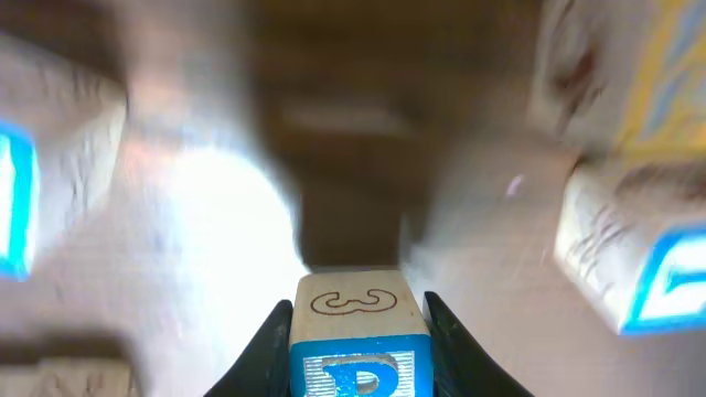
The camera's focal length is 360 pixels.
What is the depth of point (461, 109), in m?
0.087
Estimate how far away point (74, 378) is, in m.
0.122
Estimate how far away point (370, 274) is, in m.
0.101
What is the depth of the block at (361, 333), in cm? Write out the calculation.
Physical span ~ 2.9 cm
Edge pixels: (290, 333), (428, 333)
Span in pixels = 428 - 290 = 138 px
Depth = focal length * physical span / span in pixels = 360 * 2.9 / 138 = 7.6 cm
